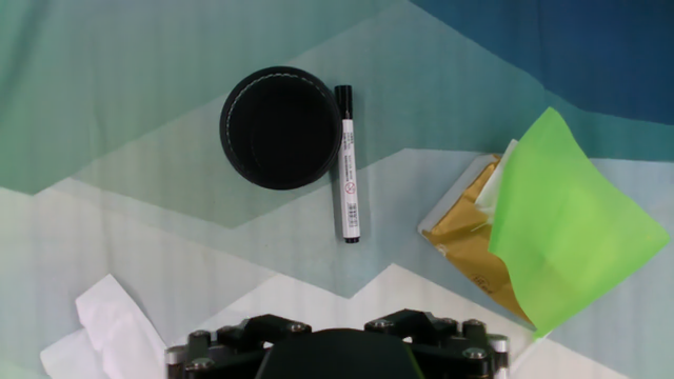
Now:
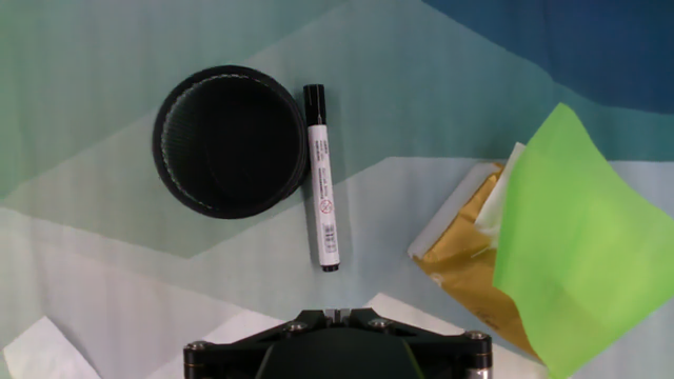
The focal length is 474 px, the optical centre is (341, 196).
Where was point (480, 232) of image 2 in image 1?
[479, 210]
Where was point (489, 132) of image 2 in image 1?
[489, 130]
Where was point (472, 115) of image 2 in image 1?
[475, 115]
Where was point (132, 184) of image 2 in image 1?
[187, 164]
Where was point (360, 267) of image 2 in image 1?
[377, 241]
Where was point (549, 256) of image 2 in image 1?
[535, 231]
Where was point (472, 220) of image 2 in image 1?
[473, 200]
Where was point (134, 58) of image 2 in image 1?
[193, 58]
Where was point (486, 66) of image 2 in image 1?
[488, 75]
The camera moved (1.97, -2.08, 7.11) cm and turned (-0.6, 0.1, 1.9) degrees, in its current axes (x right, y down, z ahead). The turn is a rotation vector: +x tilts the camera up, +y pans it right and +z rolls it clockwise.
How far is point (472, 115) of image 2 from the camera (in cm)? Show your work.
Match in image 1: (475, 115)
Lens distortion: small
Corrected for the turn = (475, 115) rotated by (0.6, -0.1, -1.9) degrees = (472, 106)
Shift in y = 106 − 115 = -9 px, too small to triangulate
Depth ≈ 38.7 cm
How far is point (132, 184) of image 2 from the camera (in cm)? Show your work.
Match in image 1: (187, 164)
Lens distortion: small
Corrected for the turn = (187, 164) rotated by (0.6, -0.1, -1.9) degrees = (185, 164)
Shift in x = 185 − 132 = 53 px
Pixels from centre = 185 − 341 = -156 px
Depth = (focal length × move right − pixels from centre × move ahead) ÷ shift = (474 × 1.97 − (-156) × 7.11) ÷ 53 = (933.78 − (-1109.16)) ÷ 53 = 2042.94 ÷ 53 = 38.5 cm
